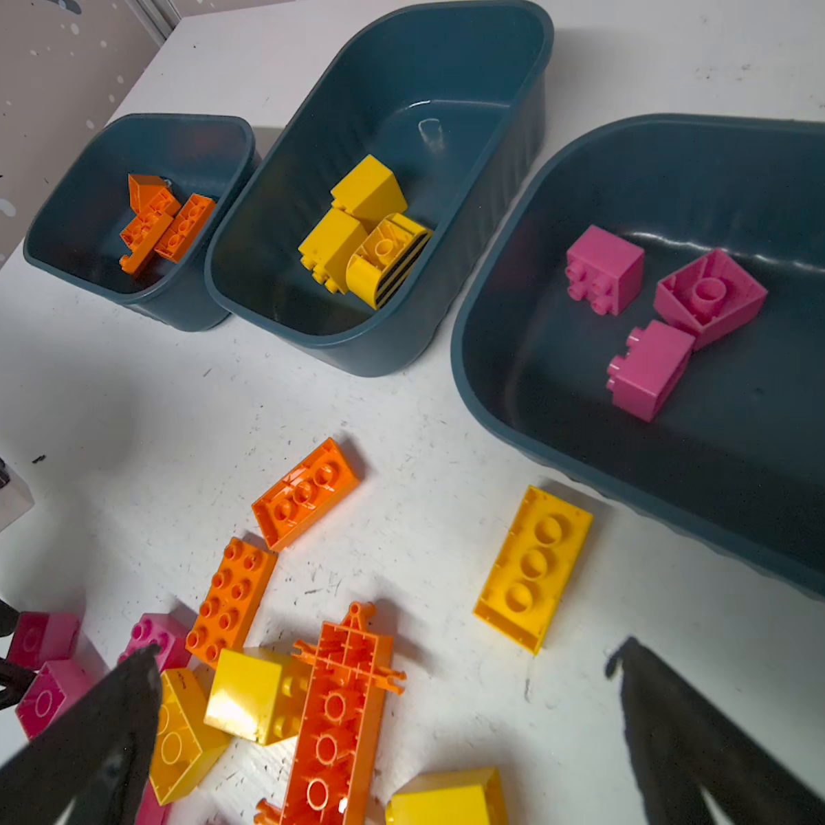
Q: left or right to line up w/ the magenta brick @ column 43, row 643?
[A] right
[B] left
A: B
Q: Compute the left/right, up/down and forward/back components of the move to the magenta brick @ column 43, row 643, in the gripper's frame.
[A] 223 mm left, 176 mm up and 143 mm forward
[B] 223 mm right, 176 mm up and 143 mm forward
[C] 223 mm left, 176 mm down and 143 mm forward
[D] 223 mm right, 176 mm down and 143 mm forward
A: C
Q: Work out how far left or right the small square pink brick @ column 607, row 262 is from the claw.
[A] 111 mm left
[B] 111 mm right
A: B
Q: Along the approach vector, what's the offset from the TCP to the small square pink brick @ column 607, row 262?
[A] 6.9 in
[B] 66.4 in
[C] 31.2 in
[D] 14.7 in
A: A
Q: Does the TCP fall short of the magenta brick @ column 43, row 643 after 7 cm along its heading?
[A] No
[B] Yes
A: B
